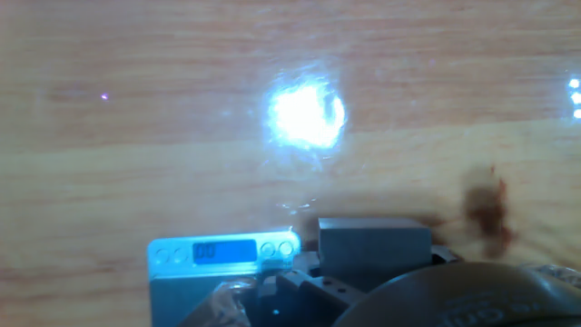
Along the camera's viewing axis, the point at (64,47) is 29.6 cm out.
The point at (125,90) lies at a distance from the point at (137,24) of about 4.7 cm.
The distance between the lens and the point at (298,156) is 29.4 cm.
In camera coordinates, the point at (47,95) has a depth of 29.6 cm.
In this image, the depth of the point at (34,232) is roughly 29.5 cm.
From where the picture was taken, the point at (125,90) is about 29.5 cm away.
A string stretched from the point at (47,95) to the point at (92,33) would measure 5.5 cm.
A straight line from the point at (298,156) to the point at (64,47) would be 18.5 cm long.
